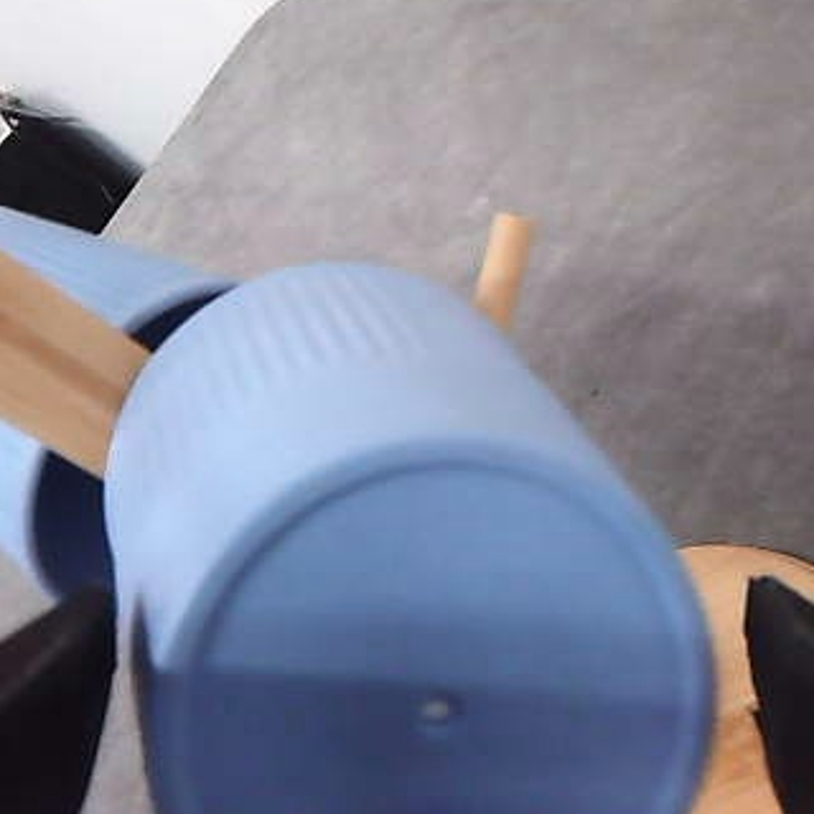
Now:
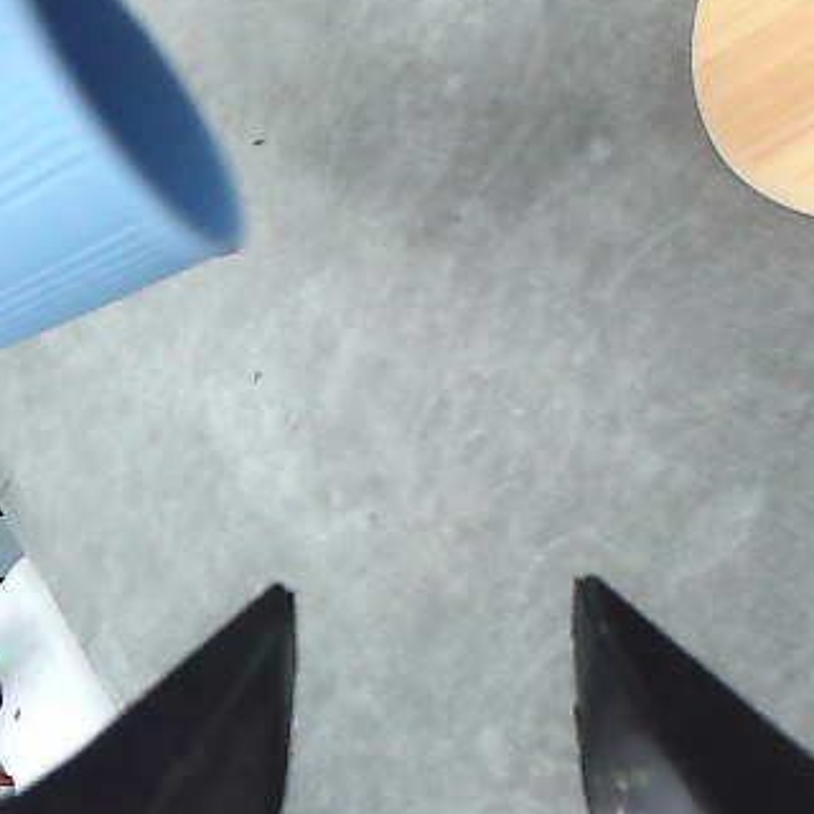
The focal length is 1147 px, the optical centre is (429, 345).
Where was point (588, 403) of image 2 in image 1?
out of view
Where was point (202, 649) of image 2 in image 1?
on the gripper
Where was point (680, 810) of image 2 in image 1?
on the gripper
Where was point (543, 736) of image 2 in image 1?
out of view
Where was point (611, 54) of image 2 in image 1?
hidden
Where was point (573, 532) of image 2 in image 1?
out of view
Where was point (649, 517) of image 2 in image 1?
out of view
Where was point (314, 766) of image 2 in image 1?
out of view
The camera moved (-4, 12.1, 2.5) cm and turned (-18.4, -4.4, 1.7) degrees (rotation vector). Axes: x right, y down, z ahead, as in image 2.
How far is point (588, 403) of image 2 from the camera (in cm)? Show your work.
In image 1: out of view, so can't triangulate
Estimated depth ≈ 37.4 cm
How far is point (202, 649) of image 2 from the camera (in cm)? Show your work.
In image 1: it moves with the camera, so can't triangulate
Estimated depth ≈ 10.7 cm
